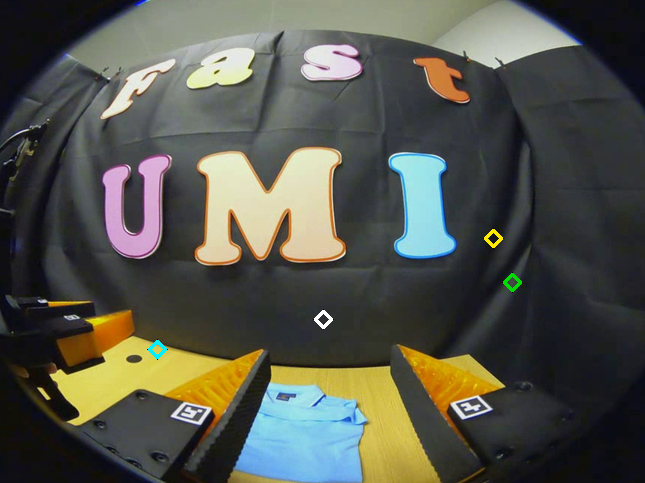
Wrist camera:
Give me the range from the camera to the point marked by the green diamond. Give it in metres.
Approx. 0.587 metres
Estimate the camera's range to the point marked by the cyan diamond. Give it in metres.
Approx. 0.541 metres
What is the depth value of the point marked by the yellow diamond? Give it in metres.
Approx. 0.577 metres
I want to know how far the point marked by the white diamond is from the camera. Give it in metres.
Approx. 0.555 metres
